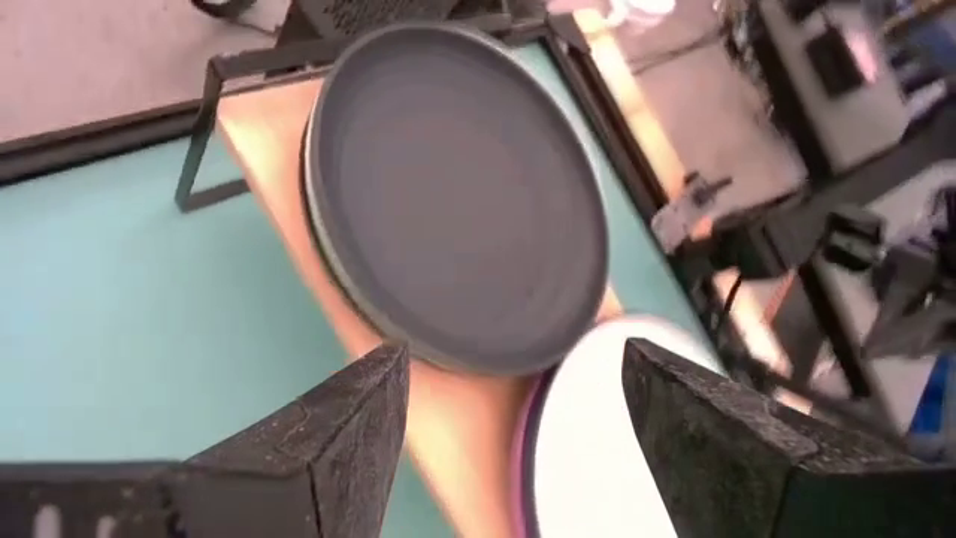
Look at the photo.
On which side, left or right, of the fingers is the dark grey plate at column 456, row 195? Left.
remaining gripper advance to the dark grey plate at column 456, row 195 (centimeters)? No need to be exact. 20 cm.
